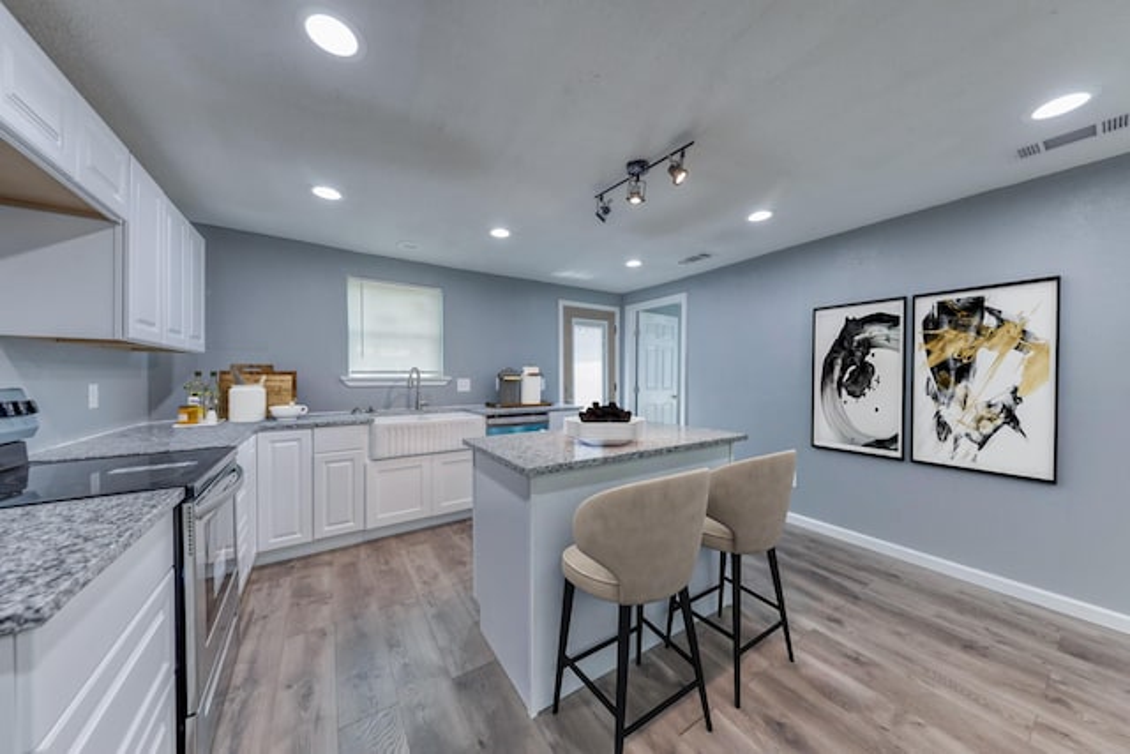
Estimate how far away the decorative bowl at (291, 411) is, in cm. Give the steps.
Edges: (269, 414), (307, 408)
Physical size ≈ 28.8 cm
Size in pixels = √((307 - 269)² + (414 - 408)²) = 38 px
Focal length ≈ 400 px
Distance from the camera = focal length · physical size / size in pixels = 400 · 28.8 / 38 = 303.2 cm
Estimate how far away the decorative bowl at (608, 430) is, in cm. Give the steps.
Edges: (562, 430), (643, 430)
Physical size ≈ 37.6 cm
Size in pixels = 643 - 562 = 81 px
Distance from the camera = focal length · physical size / size in pixels = 400 · 37.6 / 81 = 185.7 cm
